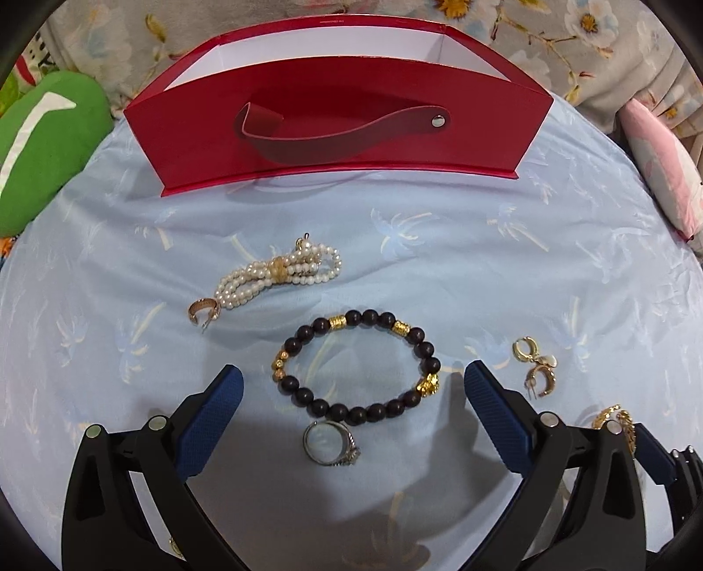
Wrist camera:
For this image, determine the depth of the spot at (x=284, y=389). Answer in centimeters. I'd say 10.8 cm.
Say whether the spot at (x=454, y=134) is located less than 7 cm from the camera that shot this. No
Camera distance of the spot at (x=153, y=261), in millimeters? Its depth is about 142 mm.
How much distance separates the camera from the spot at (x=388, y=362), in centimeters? Maybe 11.8 cm.
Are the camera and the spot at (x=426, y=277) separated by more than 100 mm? Yes
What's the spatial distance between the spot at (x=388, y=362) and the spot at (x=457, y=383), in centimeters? About 3.4 cm, straight-line.
